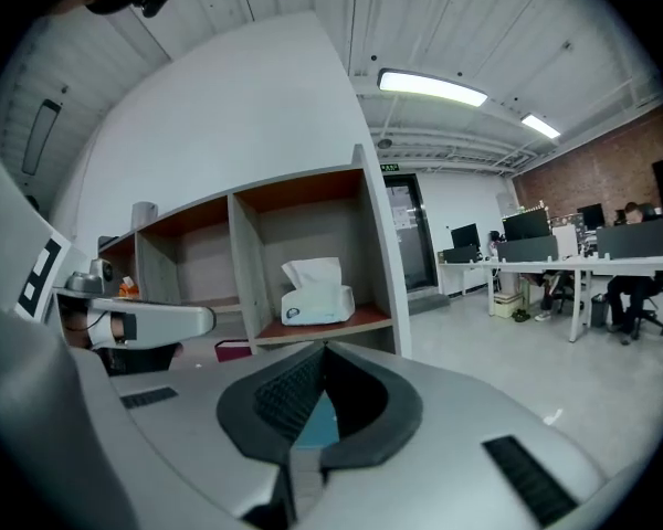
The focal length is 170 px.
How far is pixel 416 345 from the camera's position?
64.60 inches

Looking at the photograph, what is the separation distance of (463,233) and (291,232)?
9.298ft

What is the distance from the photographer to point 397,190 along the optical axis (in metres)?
2.897

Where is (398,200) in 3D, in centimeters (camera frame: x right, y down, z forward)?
(125.4, -121.0, 289.3)

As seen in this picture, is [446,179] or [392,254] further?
[446,179]

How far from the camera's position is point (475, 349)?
1240 millimetres

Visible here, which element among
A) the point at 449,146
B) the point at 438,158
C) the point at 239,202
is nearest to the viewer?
the point at 239,202

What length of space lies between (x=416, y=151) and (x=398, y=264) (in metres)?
3.186

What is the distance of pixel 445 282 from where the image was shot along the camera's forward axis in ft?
9.027

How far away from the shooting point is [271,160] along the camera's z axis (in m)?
0.395

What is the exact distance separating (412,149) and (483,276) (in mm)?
2782

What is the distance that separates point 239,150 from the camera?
0.394 m

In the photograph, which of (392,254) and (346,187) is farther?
(392,254)

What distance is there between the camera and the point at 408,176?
2.891m

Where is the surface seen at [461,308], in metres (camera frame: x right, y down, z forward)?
(2.057, 0.697, 2.225)

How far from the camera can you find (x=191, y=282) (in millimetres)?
396

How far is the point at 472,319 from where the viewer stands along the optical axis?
180.4cm

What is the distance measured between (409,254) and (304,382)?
313.5 centimetres

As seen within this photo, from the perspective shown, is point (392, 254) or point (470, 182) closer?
point (392, 254)

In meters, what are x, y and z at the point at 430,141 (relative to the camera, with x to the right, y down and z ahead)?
(1.522, -1.888, 1.994)

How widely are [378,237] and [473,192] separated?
417.2 centimetres

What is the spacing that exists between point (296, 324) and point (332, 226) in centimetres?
23.5

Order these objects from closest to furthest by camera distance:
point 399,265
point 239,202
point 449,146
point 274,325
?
point 239,202 < point 274,325 < point 399,265 < point 449,146
